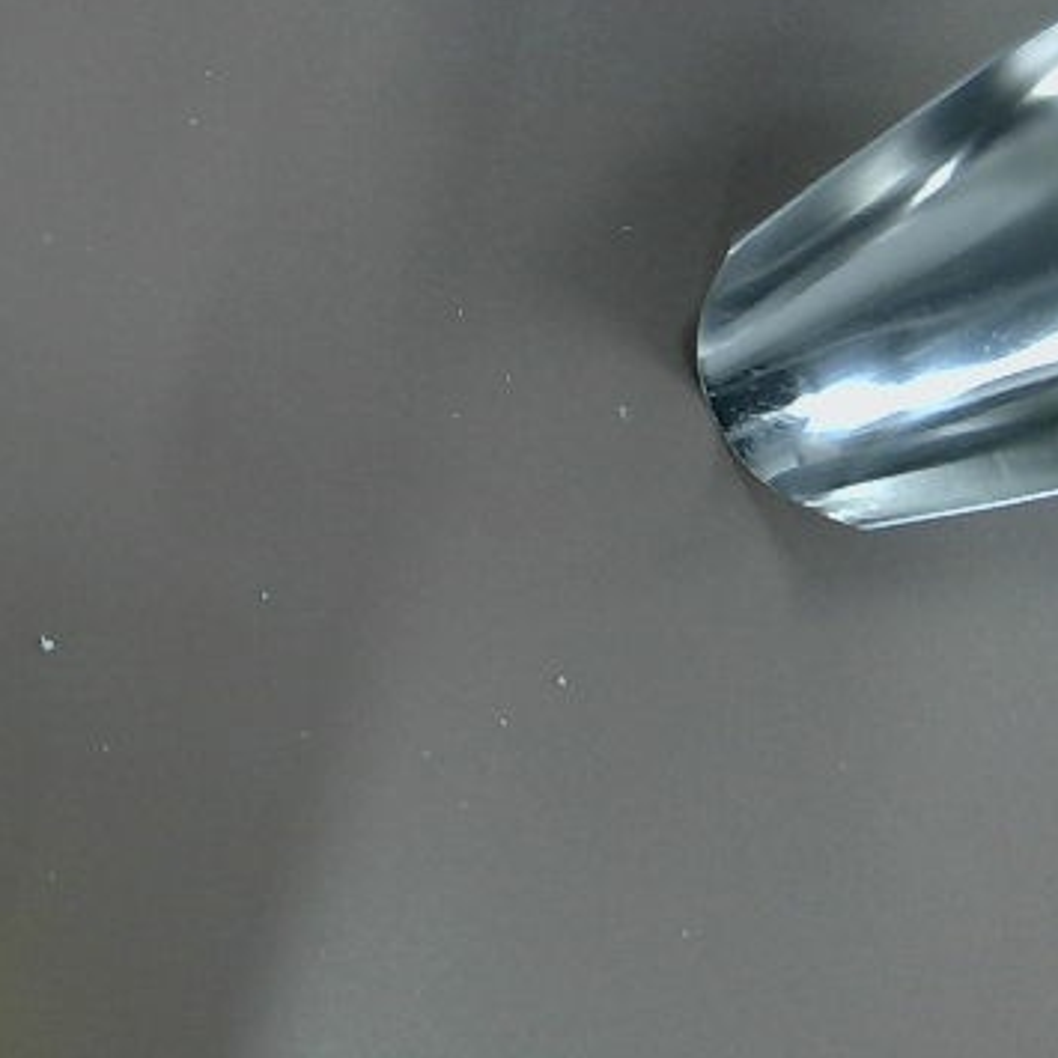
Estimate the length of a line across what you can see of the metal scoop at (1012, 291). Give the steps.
Actual size ~ 9.4 cm
Edges: (967, 80), (1055, 493)
Size in the image = sqrt((1055 - 967)**2 + (493 - 80)**2) = 422 px
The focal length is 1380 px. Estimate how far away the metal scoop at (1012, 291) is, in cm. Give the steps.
Depth = focal length * actual size / size in the image = 1380 * 9.4 / 422 = 30.7 cm
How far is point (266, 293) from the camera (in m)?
0.33
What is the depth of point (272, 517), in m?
0.32
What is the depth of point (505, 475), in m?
0.32
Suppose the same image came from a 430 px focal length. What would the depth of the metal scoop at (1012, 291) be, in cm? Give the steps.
Depth = focal length * actual size / size in the image = 430 * 9.4 / 422 = 9.6 cm
